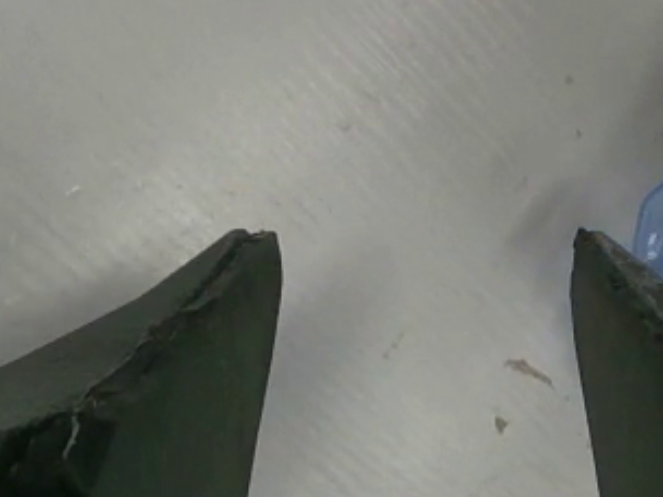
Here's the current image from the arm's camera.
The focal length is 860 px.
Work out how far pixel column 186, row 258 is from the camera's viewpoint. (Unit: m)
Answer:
0.195 meters.
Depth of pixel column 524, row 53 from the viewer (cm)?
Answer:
23.9 centimeters.
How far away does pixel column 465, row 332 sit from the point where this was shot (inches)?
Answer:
8.7 inches.
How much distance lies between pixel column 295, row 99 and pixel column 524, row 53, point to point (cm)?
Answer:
7.3 centimeters.
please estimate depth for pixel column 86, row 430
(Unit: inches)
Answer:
2.9 inches.
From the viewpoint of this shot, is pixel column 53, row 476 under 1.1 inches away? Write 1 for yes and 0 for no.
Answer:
0
